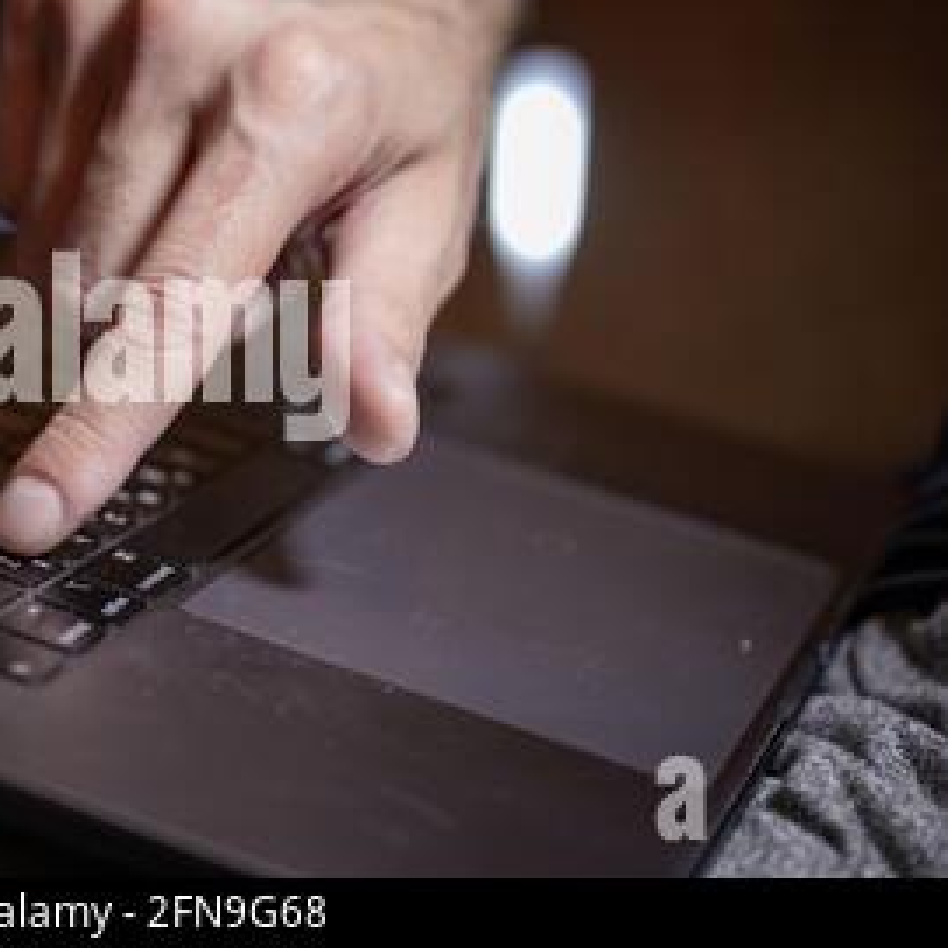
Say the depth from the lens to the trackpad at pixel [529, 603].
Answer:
56.0 centimetres
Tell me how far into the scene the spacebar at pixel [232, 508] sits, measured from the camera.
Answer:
57.3 centimetres
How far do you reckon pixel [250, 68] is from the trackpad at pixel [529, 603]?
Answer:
12.2 centimetres
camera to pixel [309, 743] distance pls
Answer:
48.3 centimetres
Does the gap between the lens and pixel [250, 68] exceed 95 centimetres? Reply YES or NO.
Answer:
NO
